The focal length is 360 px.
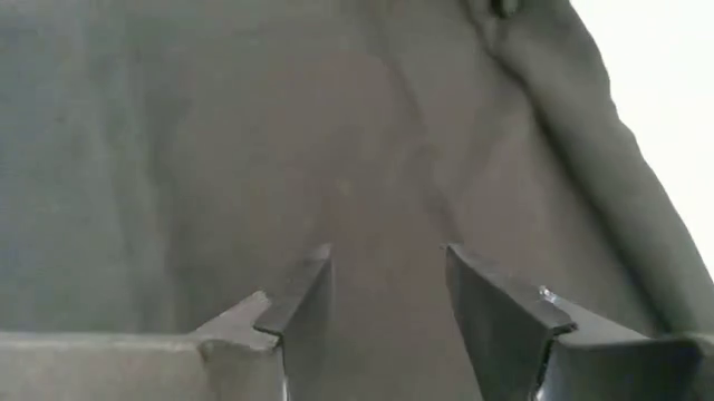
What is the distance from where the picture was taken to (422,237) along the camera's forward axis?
0.482ft

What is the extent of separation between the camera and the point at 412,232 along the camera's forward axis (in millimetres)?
147

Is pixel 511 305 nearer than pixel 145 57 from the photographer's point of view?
Yes

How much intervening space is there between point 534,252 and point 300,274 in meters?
0.114

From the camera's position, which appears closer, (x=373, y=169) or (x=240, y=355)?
(x=240, y=355)

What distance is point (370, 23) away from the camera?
16.9 centimetres

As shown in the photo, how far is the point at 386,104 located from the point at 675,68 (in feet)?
0.633

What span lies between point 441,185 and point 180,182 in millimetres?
107

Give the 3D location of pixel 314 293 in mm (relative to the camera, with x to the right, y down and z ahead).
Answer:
(-10, 19, 76)

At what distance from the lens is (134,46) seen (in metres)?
0.152

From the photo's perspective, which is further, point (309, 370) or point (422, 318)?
point (422, 318)

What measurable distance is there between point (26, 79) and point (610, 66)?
0.283m

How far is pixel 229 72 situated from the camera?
160 mm

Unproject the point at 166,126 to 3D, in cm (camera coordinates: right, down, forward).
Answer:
(-8.1, -3.2, 15.0)

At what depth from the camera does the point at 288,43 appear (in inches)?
6.42

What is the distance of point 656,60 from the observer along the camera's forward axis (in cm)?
21.7

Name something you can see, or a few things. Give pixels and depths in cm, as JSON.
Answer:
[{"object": "cloth", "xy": [224, 146], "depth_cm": 15.2}]

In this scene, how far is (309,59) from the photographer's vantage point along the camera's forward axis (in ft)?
0.532
